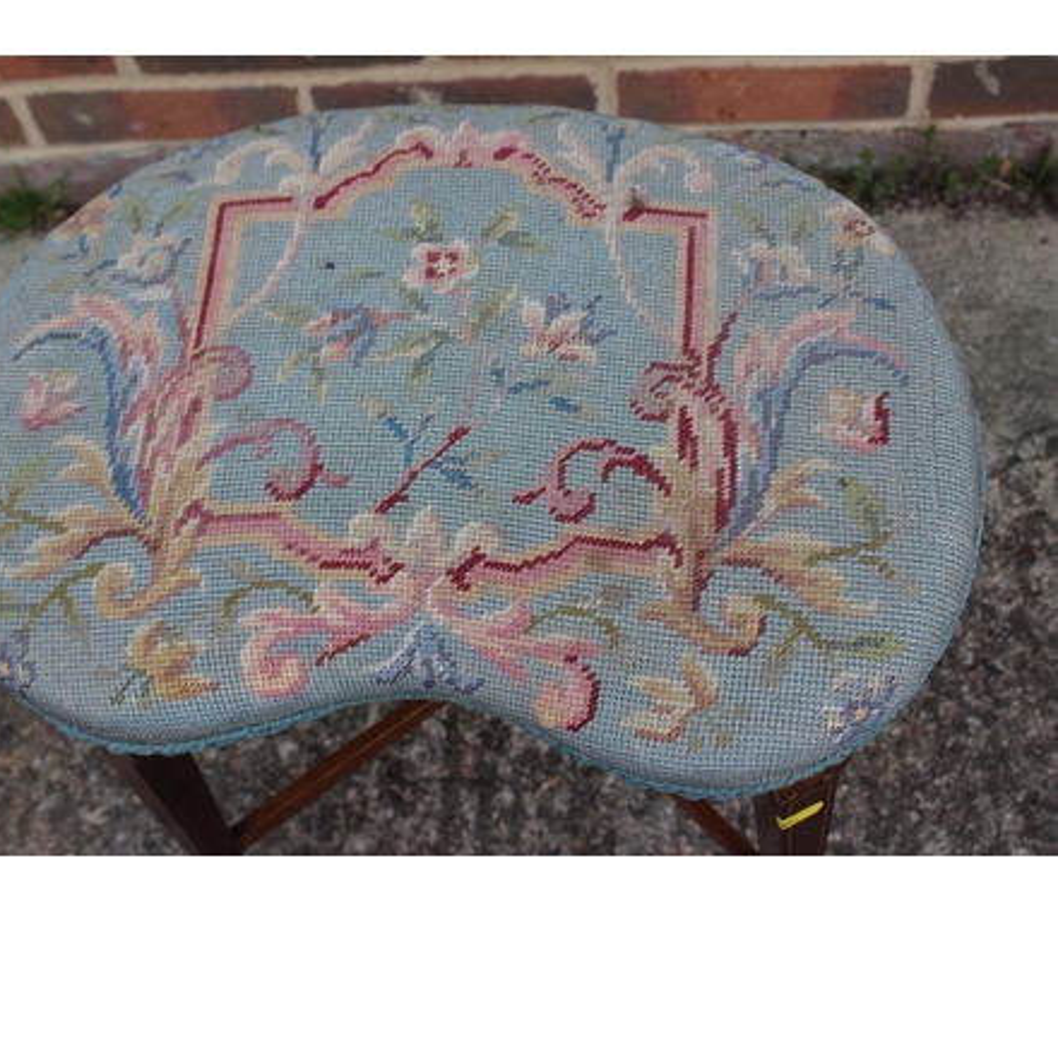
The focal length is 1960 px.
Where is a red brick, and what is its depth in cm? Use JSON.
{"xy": [765, 94], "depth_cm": 145.2}
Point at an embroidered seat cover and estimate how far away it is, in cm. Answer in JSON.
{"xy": [470, 448], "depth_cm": 99.0}
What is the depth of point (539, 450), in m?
0.987
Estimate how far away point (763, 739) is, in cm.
94.3
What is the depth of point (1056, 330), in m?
1.473
